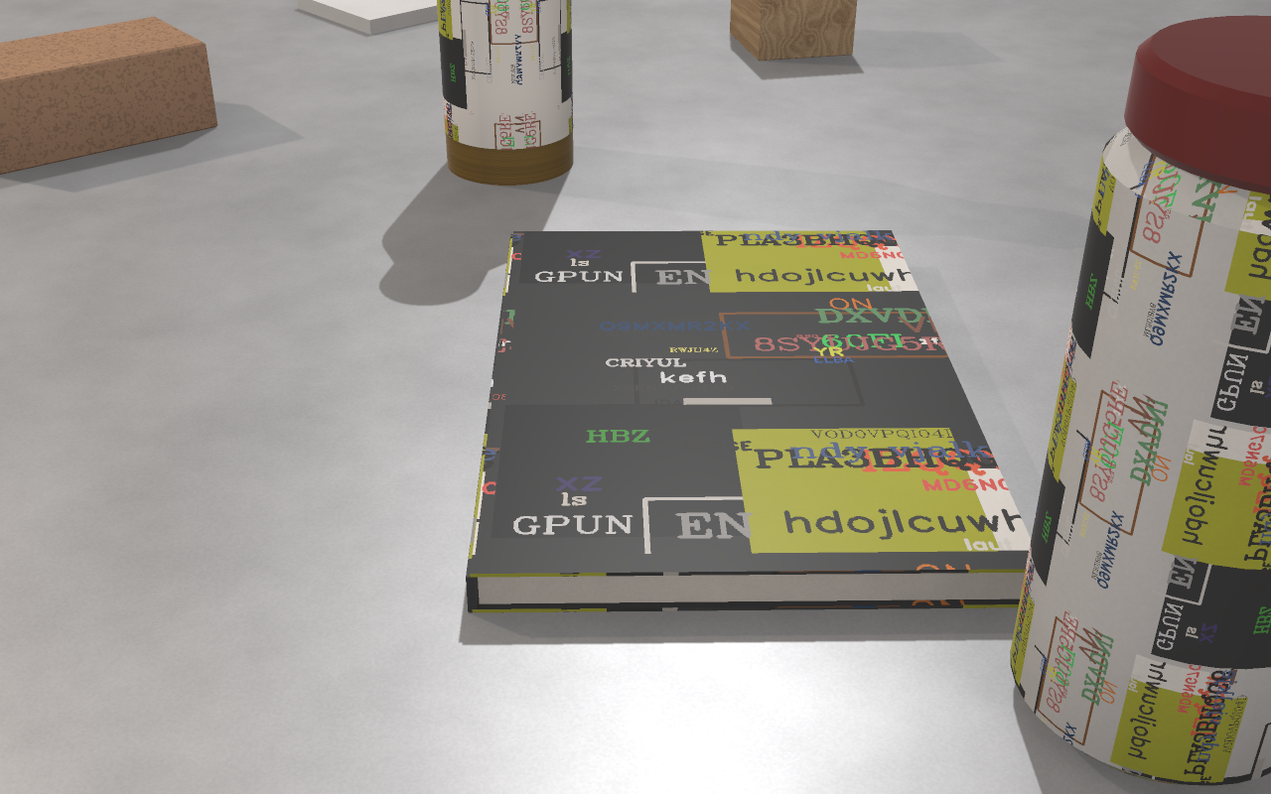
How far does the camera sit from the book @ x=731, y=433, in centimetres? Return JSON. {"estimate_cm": 37.2}
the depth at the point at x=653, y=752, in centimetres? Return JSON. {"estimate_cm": 28.6}
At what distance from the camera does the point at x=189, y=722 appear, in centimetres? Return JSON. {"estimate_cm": 29.3}
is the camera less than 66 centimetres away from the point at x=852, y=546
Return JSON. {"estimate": true}
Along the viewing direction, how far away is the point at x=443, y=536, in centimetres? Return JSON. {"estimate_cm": 35.0}
